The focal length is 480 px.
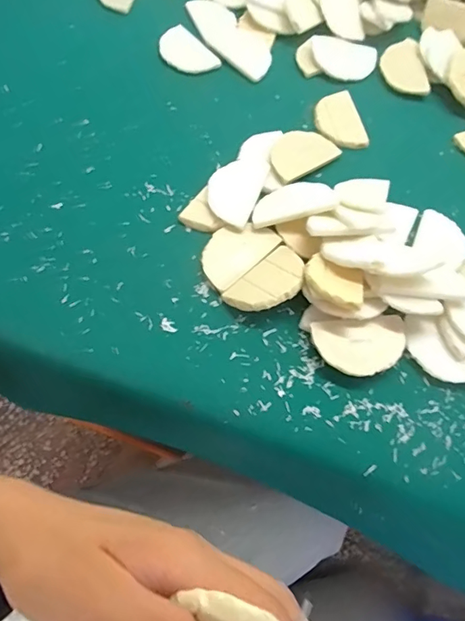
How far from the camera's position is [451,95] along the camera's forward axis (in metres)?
0.47

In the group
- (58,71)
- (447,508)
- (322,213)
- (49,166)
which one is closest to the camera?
(447,508)

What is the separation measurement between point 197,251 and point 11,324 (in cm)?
15.1

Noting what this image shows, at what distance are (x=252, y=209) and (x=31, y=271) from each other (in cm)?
18.5

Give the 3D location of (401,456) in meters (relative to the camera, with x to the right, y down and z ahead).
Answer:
(0.116, 0.100, 0.328)

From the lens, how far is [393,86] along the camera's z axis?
475 mm

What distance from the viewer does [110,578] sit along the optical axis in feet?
0.56

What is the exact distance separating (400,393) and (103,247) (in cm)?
25.6

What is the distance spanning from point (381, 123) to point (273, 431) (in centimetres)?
31.2

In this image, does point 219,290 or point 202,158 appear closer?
point 219,290

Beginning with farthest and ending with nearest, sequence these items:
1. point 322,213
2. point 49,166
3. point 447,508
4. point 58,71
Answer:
1. point 58,71
2. point 49,166
3. point 322,213
4. point 447,508

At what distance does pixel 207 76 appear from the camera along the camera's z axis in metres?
0.48

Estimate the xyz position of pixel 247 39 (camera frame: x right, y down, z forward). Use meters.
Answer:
(0.015, -0.280, 0.495)

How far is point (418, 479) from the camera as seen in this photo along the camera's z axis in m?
0.32

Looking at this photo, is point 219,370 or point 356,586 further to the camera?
point 356,586

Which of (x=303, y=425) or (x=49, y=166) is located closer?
(x=303, y=425)

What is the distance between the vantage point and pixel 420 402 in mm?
346

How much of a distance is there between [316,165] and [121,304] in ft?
0.70

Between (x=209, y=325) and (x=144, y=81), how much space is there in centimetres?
26.9

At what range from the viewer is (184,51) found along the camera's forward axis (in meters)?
0.49

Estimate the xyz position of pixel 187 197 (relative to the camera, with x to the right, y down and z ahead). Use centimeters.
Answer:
(-3.9, -9.8, 41.5)

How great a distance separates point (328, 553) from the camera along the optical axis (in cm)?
43.8

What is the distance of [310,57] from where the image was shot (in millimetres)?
486
